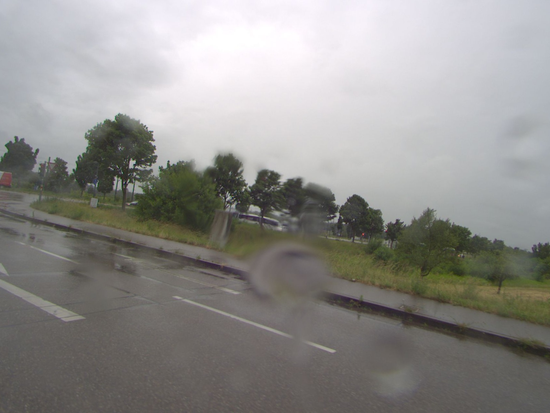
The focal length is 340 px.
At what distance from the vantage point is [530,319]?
7605 mm

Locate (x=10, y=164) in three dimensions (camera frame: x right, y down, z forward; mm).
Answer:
(-45474, -6881, 58822)

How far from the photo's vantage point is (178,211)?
28.5 metres

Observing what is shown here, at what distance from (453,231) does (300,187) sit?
29774 millimetres

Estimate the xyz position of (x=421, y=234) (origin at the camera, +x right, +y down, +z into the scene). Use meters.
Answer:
(16.22, 3.04, 37.27)

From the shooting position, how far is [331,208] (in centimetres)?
6936

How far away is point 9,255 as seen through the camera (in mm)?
7294

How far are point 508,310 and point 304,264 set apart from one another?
5.51 m

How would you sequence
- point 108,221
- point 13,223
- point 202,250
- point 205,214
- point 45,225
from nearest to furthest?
point 202,250 < point 13,223 < point 45,225 < point 108,221 < point 205,214

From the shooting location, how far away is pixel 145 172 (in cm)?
3700

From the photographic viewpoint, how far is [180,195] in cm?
3043

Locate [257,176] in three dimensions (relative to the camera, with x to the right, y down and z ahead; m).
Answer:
(-2.83, -4.80, 55.93)

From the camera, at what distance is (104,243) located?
38.4 feet

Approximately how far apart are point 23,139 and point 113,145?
127 ft

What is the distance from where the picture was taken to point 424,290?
893 centimetres

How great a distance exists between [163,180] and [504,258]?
152 feet

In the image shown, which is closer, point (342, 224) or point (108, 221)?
point (108, 221)

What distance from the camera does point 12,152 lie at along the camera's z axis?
58.9m

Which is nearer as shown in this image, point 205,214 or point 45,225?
point 45,225

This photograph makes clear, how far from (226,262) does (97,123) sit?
98.1ft

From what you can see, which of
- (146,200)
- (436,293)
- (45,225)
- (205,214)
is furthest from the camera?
(205,214)

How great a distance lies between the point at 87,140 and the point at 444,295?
113ft
